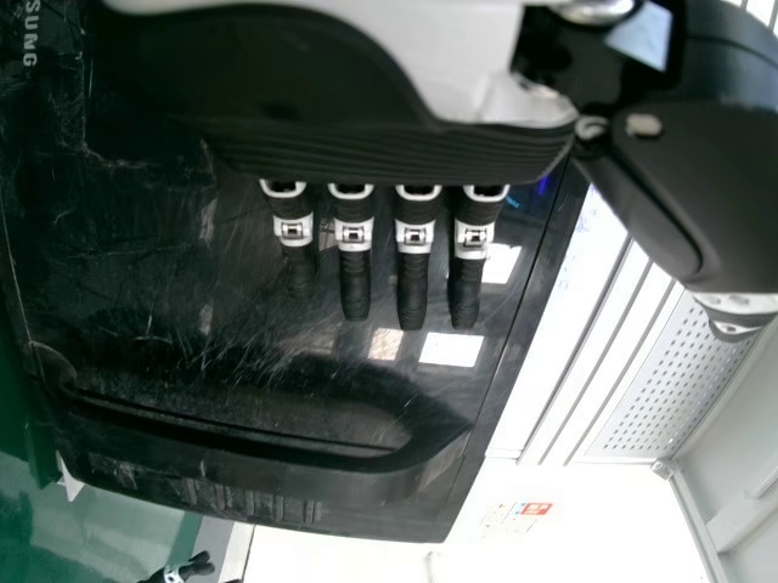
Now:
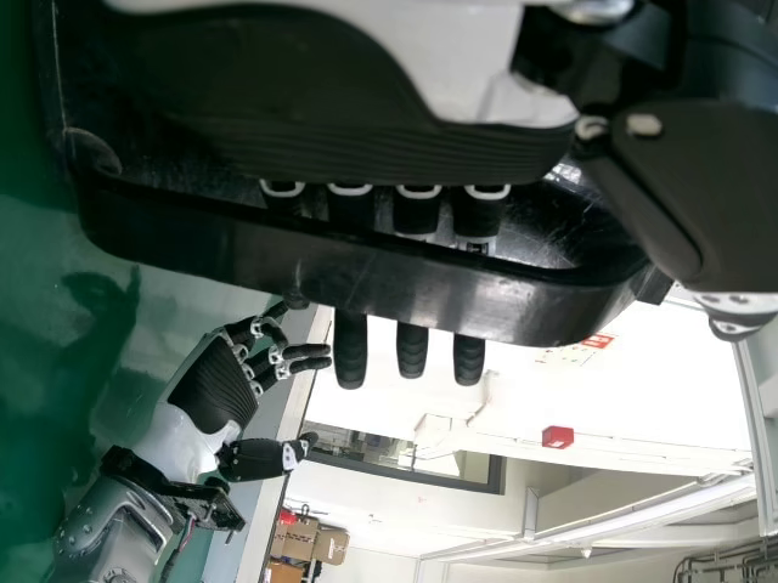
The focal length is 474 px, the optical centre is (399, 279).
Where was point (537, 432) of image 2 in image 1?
out of view
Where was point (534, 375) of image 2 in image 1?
[477, 551]
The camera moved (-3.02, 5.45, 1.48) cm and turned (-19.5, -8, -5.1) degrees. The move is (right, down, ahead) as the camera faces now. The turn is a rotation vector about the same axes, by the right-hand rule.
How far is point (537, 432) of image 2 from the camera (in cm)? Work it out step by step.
Match in image 1: out of view, so can't triangulate
Depth ≈ 95.3 cm
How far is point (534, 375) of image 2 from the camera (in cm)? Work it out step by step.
Match in image 1: (477, 551)
Lens distortion: too large to triangulate
Depth ≈ 92.8 cm
